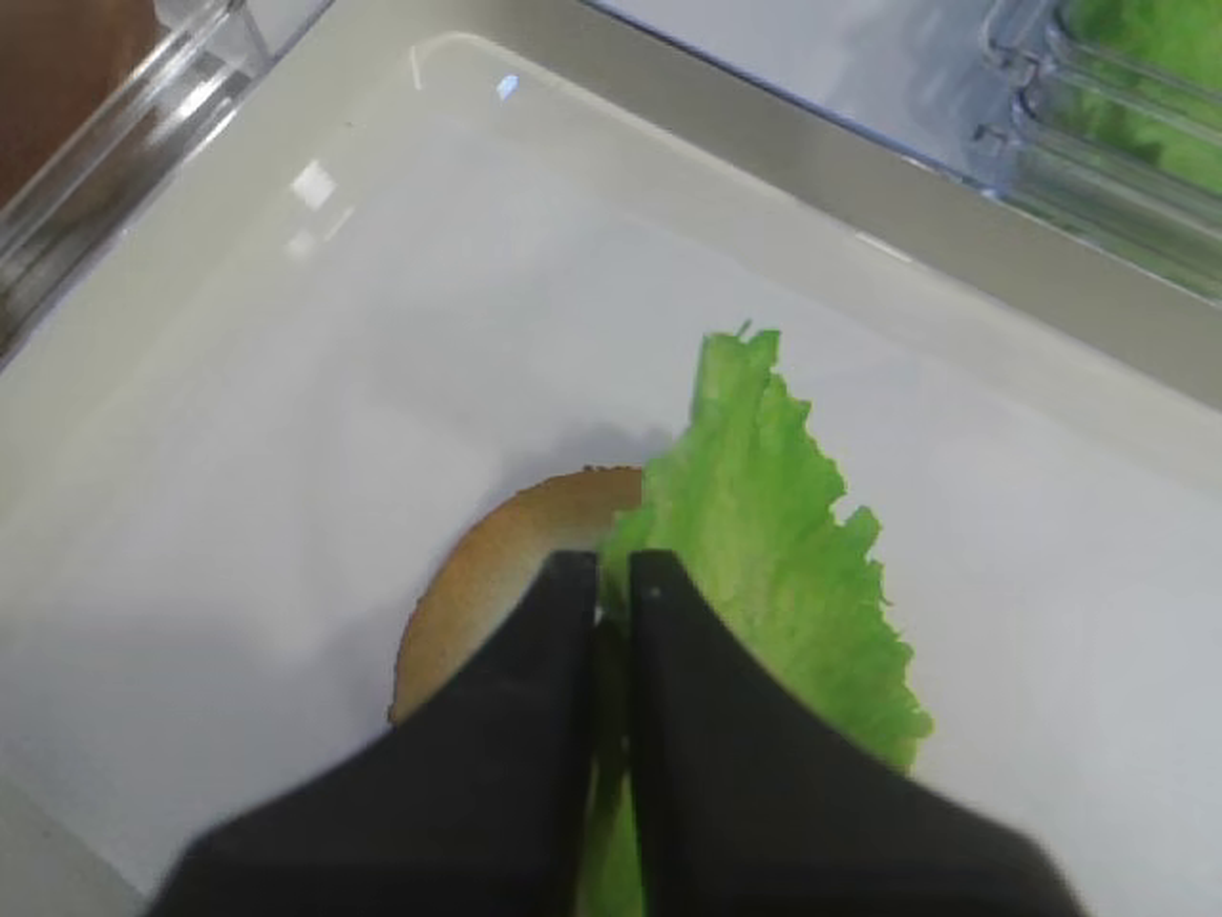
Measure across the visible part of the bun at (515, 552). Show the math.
Actual span ≈ 6.3 cm
Edges: (396, 662), (610, 466)
Apparent span = sqrt((610 - 396)^2 + (662 - 466)^2) = 290 px
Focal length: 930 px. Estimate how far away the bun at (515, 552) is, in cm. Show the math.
Depth = focal length * actual span / apparent span = 930 * 6.3 / 290 = 20.2 cm
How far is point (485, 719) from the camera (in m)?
0.076
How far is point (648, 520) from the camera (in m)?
0.127
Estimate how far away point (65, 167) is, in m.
0.223
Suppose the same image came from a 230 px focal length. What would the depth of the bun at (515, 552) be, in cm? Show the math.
Depth = focal length * actual span / apparent span = 230 * 6.3 / 290 = 5.0 cm
